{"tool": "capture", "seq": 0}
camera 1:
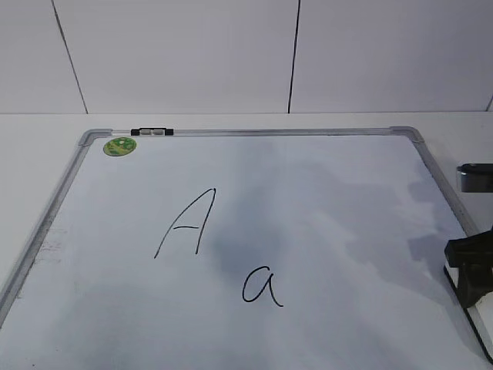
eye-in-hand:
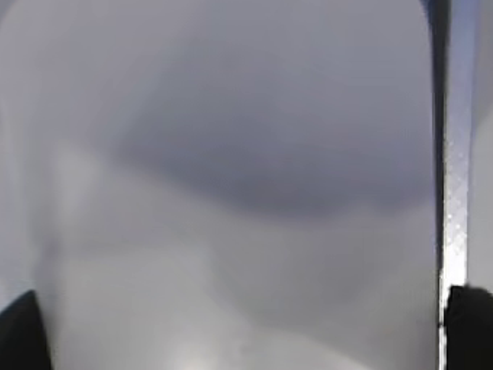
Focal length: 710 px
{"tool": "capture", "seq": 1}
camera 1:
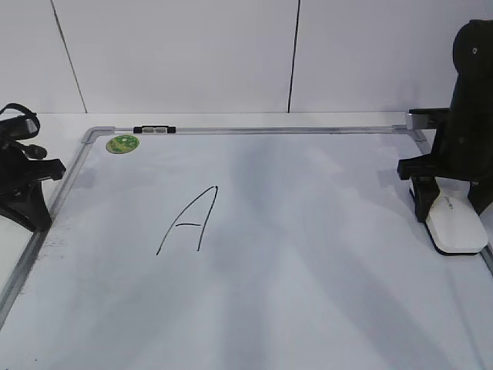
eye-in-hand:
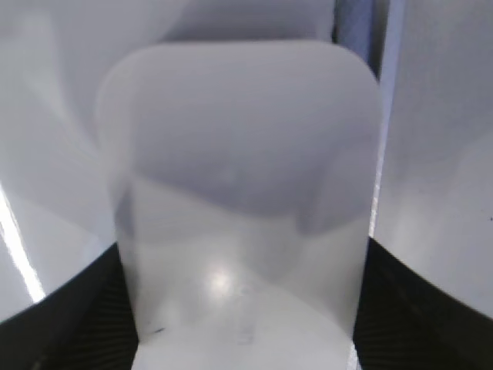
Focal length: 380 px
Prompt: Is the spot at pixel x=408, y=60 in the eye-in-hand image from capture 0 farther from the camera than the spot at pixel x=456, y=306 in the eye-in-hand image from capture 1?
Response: yes

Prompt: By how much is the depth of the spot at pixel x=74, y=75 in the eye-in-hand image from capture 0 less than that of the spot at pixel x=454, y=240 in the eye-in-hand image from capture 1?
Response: 2.0 inches

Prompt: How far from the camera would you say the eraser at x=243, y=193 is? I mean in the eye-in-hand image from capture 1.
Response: approx. 3.5 inches

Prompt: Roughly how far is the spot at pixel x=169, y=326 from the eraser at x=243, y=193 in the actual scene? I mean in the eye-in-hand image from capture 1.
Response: approx. 1.7 inches

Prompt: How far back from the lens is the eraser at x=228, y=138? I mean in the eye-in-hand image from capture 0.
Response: approx. 4.2 inches

